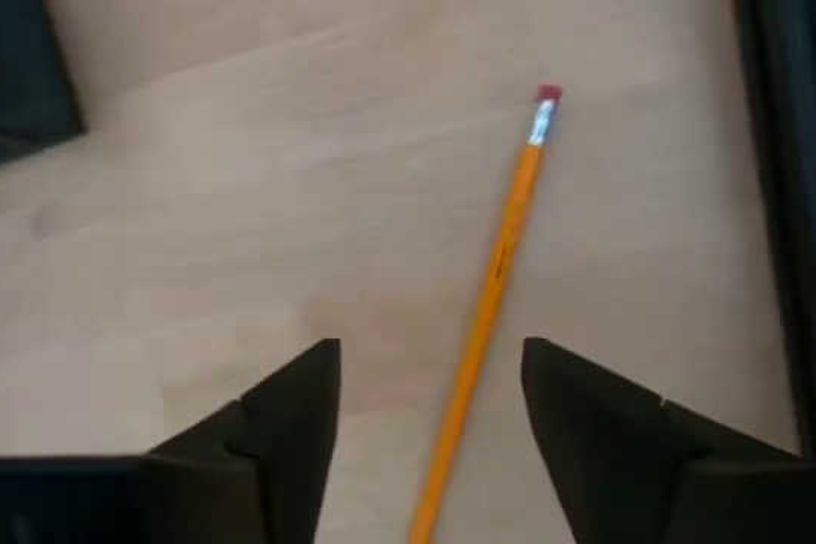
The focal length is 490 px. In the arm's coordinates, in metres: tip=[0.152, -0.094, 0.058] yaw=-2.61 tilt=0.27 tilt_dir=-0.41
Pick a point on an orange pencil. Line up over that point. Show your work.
Orange pencil: pixel (497, 272)
Spot straight below the gripper: (444, 298)
Gap right in the image: about 0.019 m
Gap up in the image: about 0.009 m
Image right, in the arm's axes = (cos(yaw), sin(yaw)) = (cos(-2.61), sin(-2.61)) = (-0.862, -0.507)
Image up, in the arm's axes = (-sin(yaw), cos(yaw)) = (0.507, -0.862)
Move = gap right * image right + gap up * image up = 0.019 * (-0.862, -0.507) + 0.009 * (0.507, -0.862) = (-0.012, -0.017) m
Goal = tip + move = (0.152, -0.094) + (-0.012, -0.017) = (0.140, -0.111) m
Distance to move = sqrt((-0.012)^2 + (-0.017)^2) = 0.021 m
Already lined up (within 0.02 m)? 0.021 >= 0.02, so no
